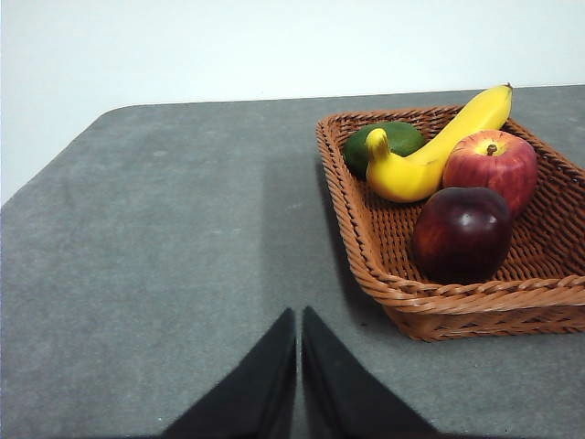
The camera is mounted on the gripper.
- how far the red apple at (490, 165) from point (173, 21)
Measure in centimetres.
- Best guess: 52.8 centimetres.
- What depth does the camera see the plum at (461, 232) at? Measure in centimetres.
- I'd estimate 25.9 centimetres.
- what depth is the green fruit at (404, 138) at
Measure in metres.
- It's 0.398 metres away.
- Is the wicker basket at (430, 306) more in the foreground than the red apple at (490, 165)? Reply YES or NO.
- YES
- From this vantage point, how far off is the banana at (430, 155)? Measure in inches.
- Roughly 14.5 inches from the viewpoint.
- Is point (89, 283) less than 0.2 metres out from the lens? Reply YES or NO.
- NO
